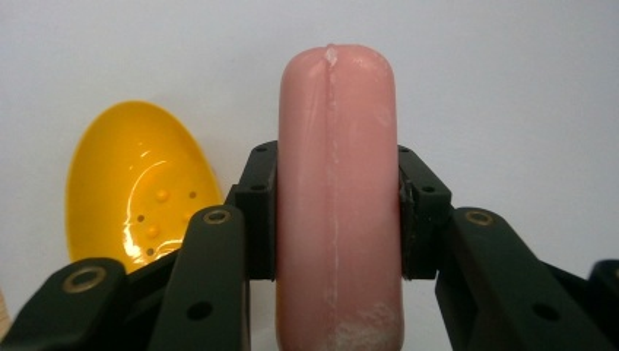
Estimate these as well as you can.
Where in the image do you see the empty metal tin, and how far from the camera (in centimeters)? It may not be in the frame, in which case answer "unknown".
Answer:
unknown
